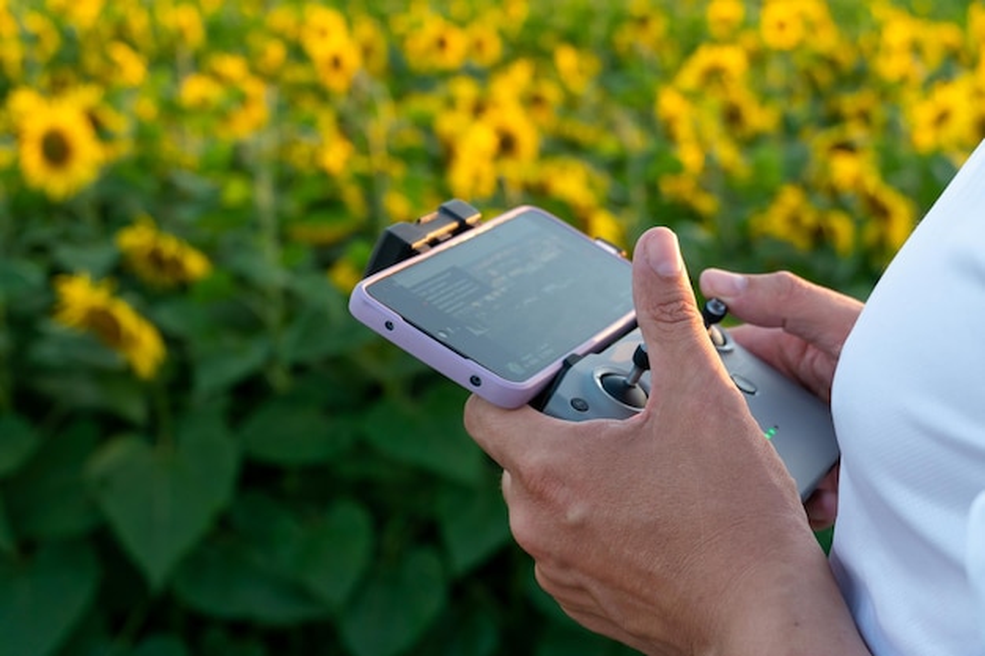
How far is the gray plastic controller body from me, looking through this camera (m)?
about 0.778 meters

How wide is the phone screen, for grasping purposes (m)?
about 0.065 meters

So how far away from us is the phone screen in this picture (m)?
about 0.761 meters

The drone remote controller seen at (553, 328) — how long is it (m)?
about 0.198 meters

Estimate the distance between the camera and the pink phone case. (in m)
about 0.704 meters

